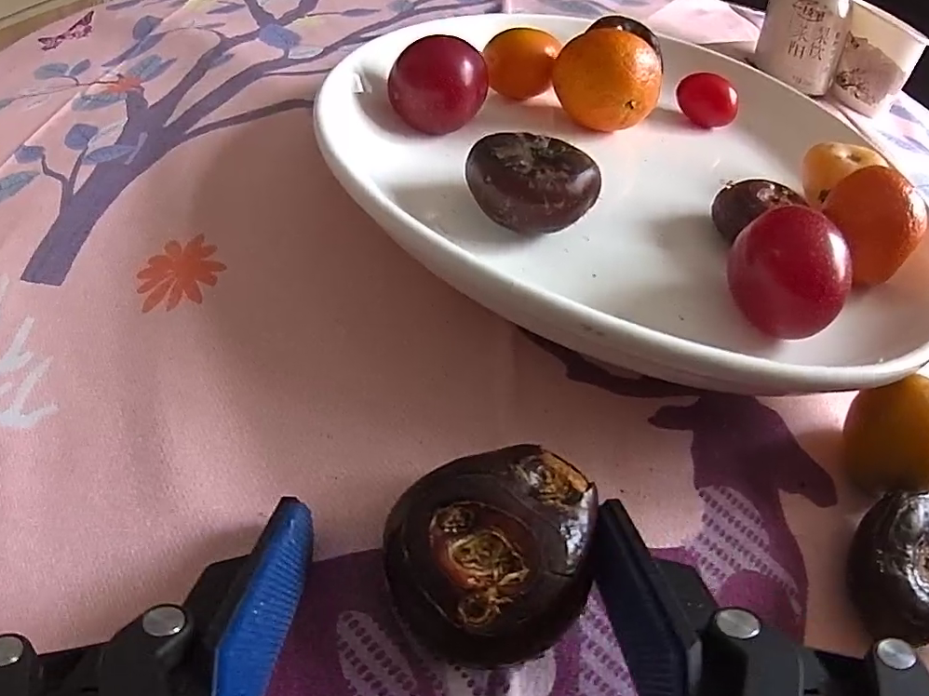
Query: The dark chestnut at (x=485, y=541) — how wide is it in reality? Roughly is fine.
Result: About 4 centimeters, judging by the image.
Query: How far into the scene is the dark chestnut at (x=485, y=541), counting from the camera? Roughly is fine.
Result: Approximately 10 centimeters.
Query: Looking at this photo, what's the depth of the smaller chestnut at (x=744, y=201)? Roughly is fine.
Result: Estimated at 17 centimeters.
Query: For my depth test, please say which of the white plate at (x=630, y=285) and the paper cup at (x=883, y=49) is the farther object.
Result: The more distant is the paper cup.
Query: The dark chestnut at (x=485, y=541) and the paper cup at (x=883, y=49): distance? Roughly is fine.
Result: roughly 45 centimeters
